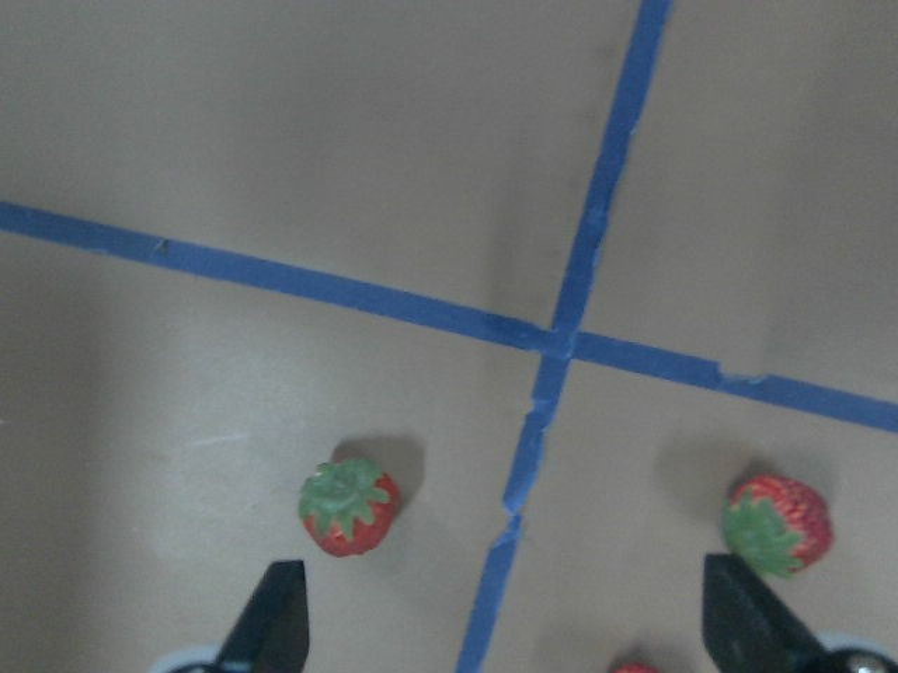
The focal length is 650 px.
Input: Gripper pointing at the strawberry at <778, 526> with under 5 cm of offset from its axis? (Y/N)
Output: N
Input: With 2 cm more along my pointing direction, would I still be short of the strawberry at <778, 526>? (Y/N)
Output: Y
